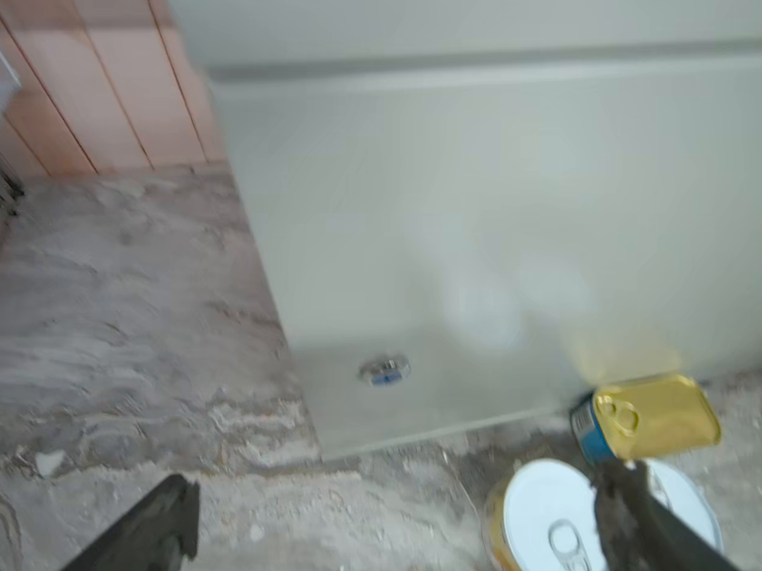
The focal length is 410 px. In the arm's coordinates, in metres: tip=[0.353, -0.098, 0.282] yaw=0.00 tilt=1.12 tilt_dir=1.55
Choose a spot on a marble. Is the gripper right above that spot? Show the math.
Marble: at (122, 377)
Where the gripper would land: (371, 565)
Gap right in the picture ≈ -0.228 m
Gap up in the picture ≈ 0.133 m
Picture right, in the arm's axes = (cos(yaw), sin(yaw)) = (cos(0.00), sin(0.00)) = (1.000, 0.000)
Picture up, in the arm's axes = (-sin(yaw), cos(yaw)) = (0.000, 1.000)
Move = gap right · picture right + gap up · picture up = -0.228 · (1.000, 0.000) + 0.133 · (0.000, 1.000) = (-0.228, 0.133) m
Goal = tip + move = (0.353, -0.098) + (-0.228, 0.133) = (0.125, 0.035) m
Distance to move = √((-0.228)² + 0.133²) = 0.264 m
Lined up (within 0.02 m)? 0.264 ≥ 0.02, so no
